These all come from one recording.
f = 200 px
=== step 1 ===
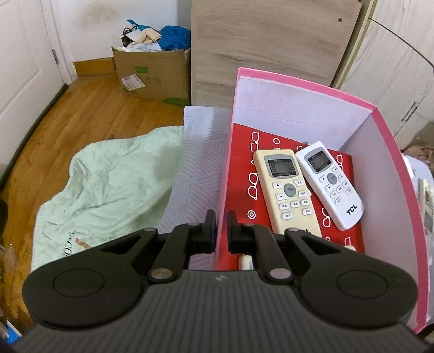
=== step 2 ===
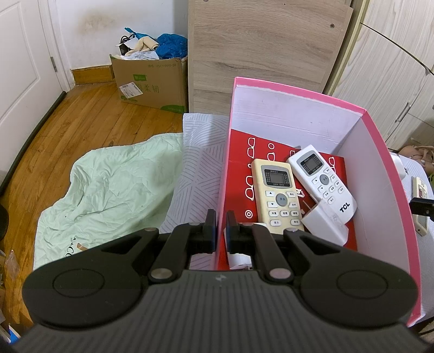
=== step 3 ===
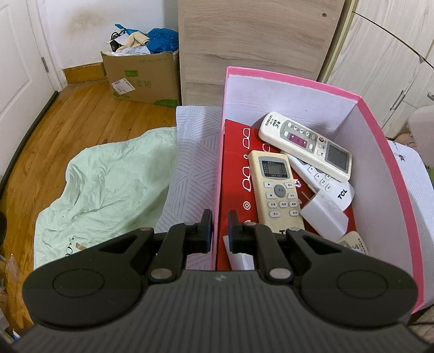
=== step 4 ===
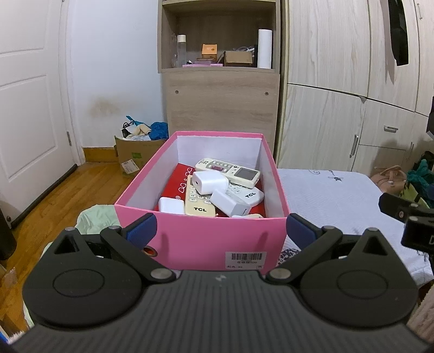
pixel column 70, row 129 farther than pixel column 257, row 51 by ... 37.8 cm
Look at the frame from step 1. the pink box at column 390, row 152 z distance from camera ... 18.4 cm
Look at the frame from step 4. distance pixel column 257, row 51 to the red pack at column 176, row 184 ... 70.0 cm
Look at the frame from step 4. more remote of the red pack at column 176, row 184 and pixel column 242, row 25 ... pixel column 242, row 25
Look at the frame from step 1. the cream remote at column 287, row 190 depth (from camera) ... 21.7 cm
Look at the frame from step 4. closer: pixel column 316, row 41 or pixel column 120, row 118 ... pixel column 316, row 41
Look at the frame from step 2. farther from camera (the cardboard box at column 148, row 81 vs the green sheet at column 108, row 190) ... the cardboard box
